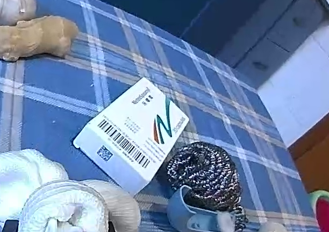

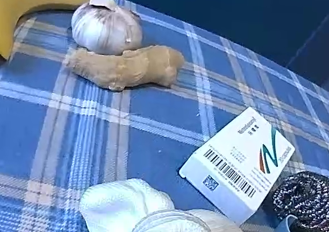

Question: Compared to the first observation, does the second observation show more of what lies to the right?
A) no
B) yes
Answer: A

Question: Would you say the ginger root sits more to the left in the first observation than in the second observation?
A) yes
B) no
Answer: A

